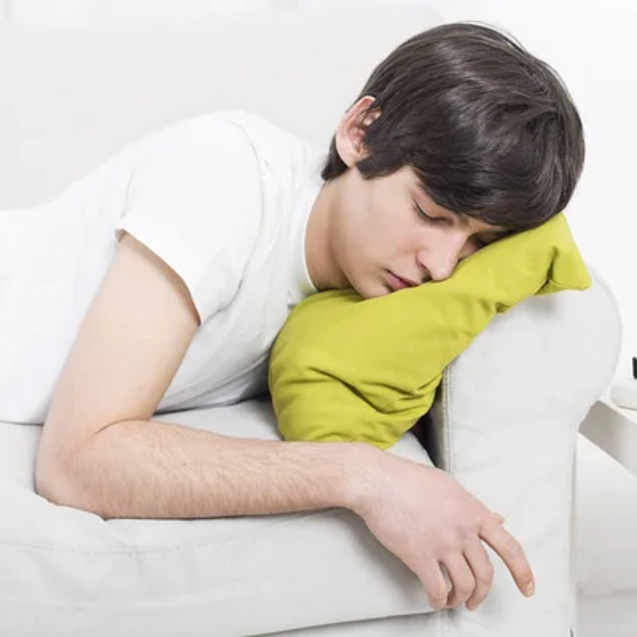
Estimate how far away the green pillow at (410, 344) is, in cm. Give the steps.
Edge pixels: (268, 389), (590, 284)
Actual size ≈ 37.5 cm
Apparent size = sqrt((590 - 268)^2 + (389 - 284)^2) = 339 px
Focal length ≈ 1150 px
Depth = focal length * actual size / apparent size = 1150 * 37.5 / 339 = 127.2 cm
